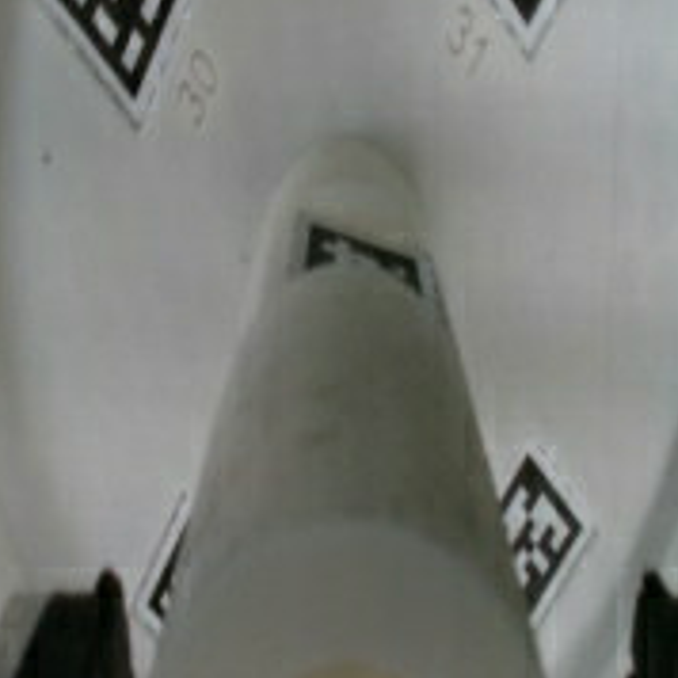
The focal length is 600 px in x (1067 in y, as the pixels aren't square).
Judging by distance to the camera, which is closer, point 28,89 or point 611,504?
point 28,89

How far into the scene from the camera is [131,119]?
0.451 ft

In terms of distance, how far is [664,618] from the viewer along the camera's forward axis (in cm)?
7.8

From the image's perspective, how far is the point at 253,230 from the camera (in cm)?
14.3

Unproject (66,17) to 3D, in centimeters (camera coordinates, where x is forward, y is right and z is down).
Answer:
(13.3, -6.0, -4.0)

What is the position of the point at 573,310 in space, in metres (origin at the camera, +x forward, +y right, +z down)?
(0.147, 0.058, -0.004)

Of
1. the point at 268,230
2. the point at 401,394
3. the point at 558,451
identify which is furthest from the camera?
the point at 558,451

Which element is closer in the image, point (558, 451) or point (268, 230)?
point (268, 230)

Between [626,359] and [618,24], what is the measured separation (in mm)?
46

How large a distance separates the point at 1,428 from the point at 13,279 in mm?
22

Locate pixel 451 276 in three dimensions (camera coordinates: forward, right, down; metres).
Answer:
(0.146, 0.027, -0.009)

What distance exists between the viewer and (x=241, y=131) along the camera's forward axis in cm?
13.8

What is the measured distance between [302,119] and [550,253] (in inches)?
2.44

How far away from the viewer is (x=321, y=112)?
137mm

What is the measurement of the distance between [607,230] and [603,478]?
0.123ft

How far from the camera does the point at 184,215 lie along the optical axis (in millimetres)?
142

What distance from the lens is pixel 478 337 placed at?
149 millimetres

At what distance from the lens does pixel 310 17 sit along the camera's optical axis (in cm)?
13.3

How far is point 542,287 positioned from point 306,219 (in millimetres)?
65

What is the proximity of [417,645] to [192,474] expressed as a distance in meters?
0.11

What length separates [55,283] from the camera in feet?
0.48

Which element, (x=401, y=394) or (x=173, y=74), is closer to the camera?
(x=401, y=394)

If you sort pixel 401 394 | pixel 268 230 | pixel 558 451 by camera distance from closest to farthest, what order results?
pixel 401 394, pixel 268 230, pixel 558 451
